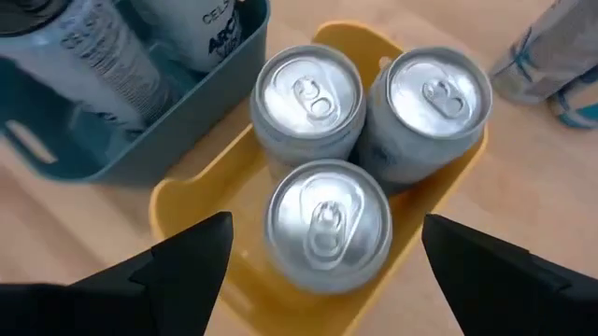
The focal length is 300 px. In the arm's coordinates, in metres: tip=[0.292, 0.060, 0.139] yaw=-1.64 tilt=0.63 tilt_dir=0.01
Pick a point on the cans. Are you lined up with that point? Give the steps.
Cans: at (326, 224)
Going straight down, the gripper lands at: (326, 227)
Gap right in the image ≈ 0.000 m
Gap up in the image ≈ 0.001 m
Image right, in the arm's axes = (cos(yaw), sin(yaw)) = (cos(-1.64), sin(-1.64)) = (-0.069, -0.998)
Image up, in the arm's axes = (-sin(yaw), cos(yaw)) = (0.998, -0.069)
Move = gap right * image right + gap up * image up = 0.000 * (-0.069, -0.998) + 0.001 * (0.998, -0.069) = (0.001, 0.000) m
New position = tip + move = (0.292, 0.060) + (0.001, 0.000) = (0.293, 0.060) m
Distance to move = sqrt(0.001^2 + 0.000^2) = 0.001 m
Lined up (within 0.02 m)? 0.001 < 0.02, so yes
